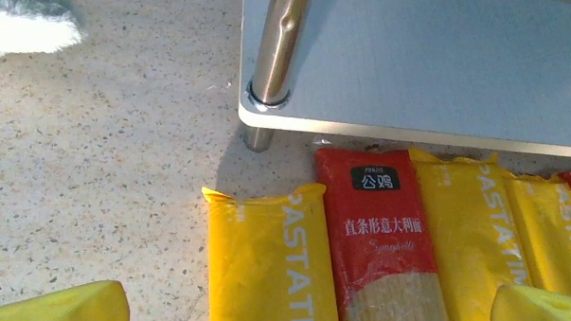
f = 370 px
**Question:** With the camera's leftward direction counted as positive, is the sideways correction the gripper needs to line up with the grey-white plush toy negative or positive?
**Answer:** Positive.

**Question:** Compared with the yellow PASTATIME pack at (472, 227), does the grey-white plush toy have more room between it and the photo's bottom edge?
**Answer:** Yes.

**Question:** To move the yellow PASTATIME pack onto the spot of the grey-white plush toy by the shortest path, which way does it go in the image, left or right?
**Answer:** Left.

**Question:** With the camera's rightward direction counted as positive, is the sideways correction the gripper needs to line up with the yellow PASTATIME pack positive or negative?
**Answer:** Positive.

